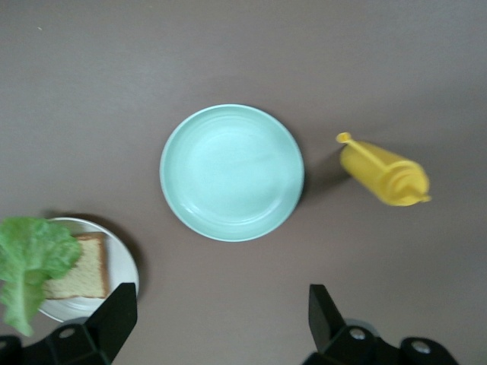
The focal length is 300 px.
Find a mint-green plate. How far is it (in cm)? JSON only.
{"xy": [231, 172], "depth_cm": 43.2}
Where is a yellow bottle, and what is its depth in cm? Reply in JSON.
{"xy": [384, 172], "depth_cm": 29.0}
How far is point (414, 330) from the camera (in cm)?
50.8
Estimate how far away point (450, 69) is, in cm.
38.6
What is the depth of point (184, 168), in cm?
42.8
